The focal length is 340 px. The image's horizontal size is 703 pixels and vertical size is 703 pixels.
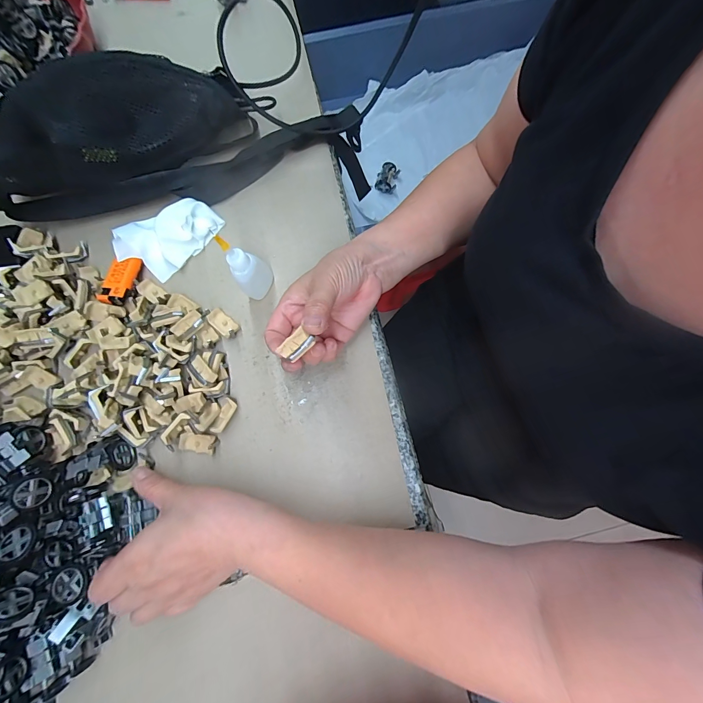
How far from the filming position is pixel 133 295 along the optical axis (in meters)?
0.35

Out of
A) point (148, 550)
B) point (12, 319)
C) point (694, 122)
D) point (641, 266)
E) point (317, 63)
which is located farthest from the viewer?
point (317, 63)

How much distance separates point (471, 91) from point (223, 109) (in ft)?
1.90

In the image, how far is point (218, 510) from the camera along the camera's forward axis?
0.824 feet

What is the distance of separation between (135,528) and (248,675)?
15.0cm

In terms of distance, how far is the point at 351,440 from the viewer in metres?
0.31

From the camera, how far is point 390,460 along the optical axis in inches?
12.14

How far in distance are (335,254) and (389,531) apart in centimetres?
22.9

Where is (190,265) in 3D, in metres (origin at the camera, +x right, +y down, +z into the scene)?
(-0.172, -0.092, 0.364)

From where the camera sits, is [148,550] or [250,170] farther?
[250,170]

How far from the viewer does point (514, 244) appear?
0.23 metres

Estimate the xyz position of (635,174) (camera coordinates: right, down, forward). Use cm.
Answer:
(13.6, -8.5, 15.9)

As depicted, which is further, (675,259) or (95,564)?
(95,564)

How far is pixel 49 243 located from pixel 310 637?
46.6 cm

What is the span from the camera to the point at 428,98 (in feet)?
2.25

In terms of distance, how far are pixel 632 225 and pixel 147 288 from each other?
1.304 ft

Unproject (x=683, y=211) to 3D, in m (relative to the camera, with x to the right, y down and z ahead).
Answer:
(0.143, -0.060, 0.143)

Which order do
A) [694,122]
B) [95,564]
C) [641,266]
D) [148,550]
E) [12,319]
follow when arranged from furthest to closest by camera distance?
[12,319] > [95,564] > [148,550] > [641,266] > [694,122]

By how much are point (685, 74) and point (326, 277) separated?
0.714ft

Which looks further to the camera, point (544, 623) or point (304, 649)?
point (304, 649)

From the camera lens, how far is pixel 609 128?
0.16 m

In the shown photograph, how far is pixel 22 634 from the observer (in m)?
0.28

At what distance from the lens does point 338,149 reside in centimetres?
41.5
